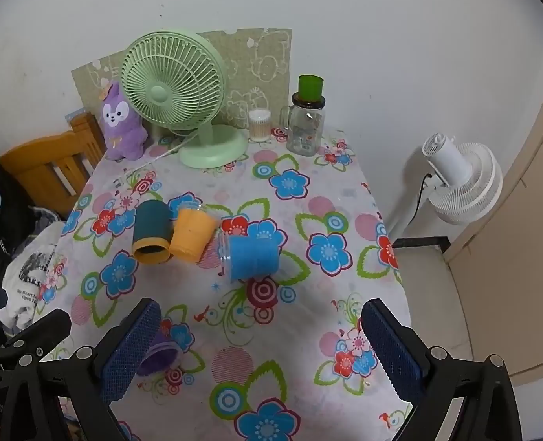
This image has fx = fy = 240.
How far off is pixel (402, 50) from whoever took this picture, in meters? 0.455 m
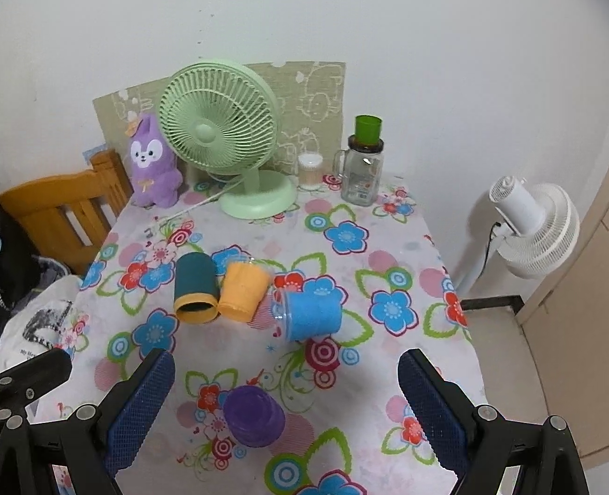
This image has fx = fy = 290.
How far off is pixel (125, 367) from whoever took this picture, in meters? 0.349 m
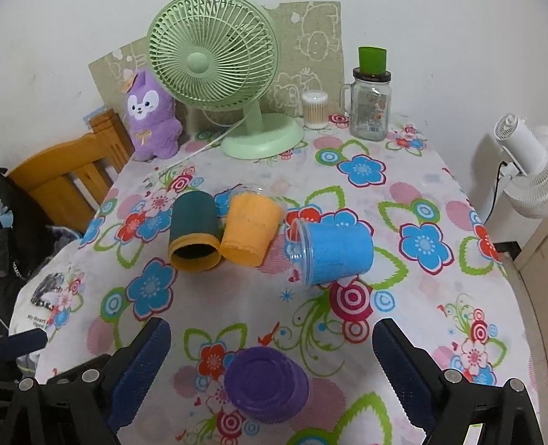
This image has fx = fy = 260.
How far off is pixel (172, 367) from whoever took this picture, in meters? 0.242 m
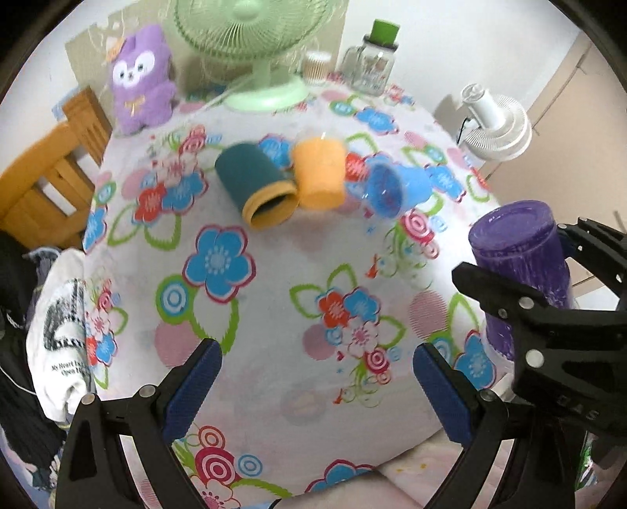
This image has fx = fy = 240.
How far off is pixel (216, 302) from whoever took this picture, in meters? 0.244 m
